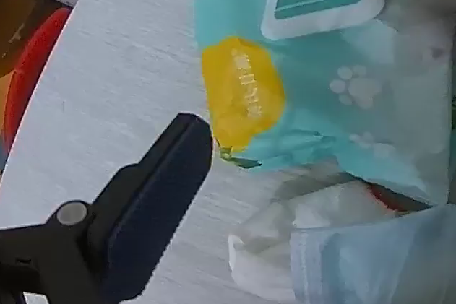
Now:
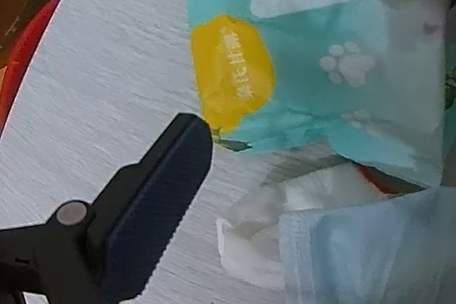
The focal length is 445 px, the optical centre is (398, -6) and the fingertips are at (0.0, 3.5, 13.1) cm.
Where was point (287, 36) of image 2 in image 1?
[297, 58]
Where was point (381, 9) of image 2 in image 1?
[389, 32]
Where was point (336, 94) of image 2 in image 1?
[344, 115]
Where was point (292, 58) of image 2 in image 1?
[301, 80]
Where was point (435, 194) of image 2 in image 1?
[441, 212]
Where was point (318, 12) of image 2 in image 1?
[327, 35]
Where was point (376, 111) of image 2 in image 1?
[384, 132]
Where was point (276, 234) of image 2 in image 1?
[286, 251]
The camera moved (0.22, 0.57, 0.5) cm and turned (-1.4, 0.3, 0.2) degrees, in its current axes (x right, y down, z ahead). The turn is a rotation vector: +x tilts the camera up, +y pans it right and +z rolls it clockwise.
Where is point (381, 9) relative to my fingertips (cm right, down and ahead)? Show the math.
In image 1: (389, 32)
Lens distortion: small
With the camera's turn undone = (389, 32) rotated by (1.4, -0.3, -0.2) degrees = (387, 21)
Disparity in y = 21 - 9 = 12 px
Pixels from centre = 21 - (-6) = 27 px
Depth = (focal length × move down - pixels from centre × move ahead) / disparity = (445 × 0.57 - 27 × 0.5) / 12 = (253.65 - 13.5) / 12 = 240.15 / 12 = 20.0 cm
Right of the camera = (x - centre x) × depth / focal length = (381 - 398) × 20.0 / 445 = -0.8 cm
Down from the camera = (y - centre y) × depth / focal length = (9 - (-6)) × 20.0 / 445 = 0.7 cm
From the fingertips = (right, down, depth) - fingertips = (-0.8, 0.7, 20.0) - (0.0, 3.5, 13.1) = (-0.8, -2.8, 6.9) cm
Between the fingers? no
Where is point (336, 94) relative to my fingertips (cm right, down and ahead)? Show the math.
In image 1: (344, 115)
Lens distortion: too large to triangulate
Depth by eye ≈ 18.3 cm
Right of the camera = (x - centre x) × depth / focal length = (336 - 398) × 18.3 / 445 = -2.5 cm
Down from the camera = (y - centre y) × depth / focal length = (94 - (-6)) × 18.3 / 445 = 4.1 cm
From the fingertips = (right, down, depth) - fingertips = (-2.5, 4.1, 18.3) - (0.0, 3.5, 13.1) = (-2.5, 0.6, 5.2) cm
Between the fingers? no
